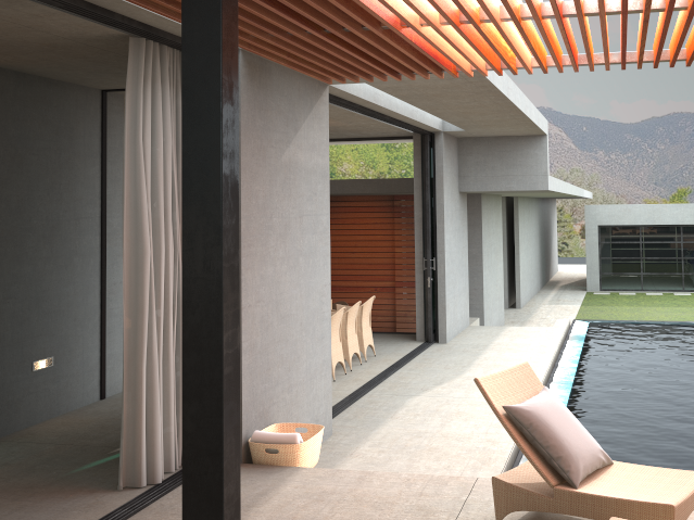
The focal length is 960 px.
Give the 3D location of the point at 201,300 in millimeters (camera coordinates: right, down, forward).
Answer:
(-401, 108, 2687)

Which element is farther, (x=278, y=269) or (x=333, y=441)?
(x=333, y=441)

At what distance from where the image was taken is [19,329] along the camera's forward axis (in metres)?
8.05

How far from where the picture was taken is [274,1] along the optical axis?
181 inches

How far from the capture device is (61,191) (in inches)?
337

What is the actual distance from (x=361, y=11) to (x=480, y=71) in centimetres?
214

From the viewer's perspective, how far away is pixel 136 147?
20.7 feet

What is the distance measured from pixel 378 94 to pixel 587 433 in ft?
19.6

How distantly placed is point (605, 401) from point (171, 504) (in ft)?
19.2

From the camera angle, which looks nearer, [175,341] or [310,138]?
[175,341]

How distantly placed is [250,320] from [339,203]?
13.0 meters

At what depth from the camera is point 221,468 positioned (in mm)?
2695

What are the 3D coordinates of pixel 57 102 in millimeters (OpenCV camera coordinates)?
(-2574, -1395, 8452)

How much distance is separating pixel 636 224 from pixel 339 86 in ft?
76.0

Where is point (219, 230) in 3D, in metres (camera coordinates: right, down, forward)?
(-0.35, -0.08, 2.66)

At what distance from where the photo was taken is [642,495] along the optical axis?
17.0 ft

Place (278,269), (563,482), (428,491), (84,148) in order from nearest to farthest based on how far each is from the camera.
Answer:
(563,482) < (428,491) < (278,269) < (84,148)

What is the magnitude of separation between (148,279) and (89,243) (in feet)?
9.57

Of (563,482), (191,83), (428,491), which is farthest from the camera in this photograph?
(428,491)

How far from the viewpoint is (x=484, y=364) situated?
512 inches

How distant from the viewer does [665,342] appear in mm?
14780

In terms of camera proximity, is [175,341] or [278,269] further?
[278,269]

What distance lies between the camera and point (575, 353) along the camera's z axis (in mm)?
13838
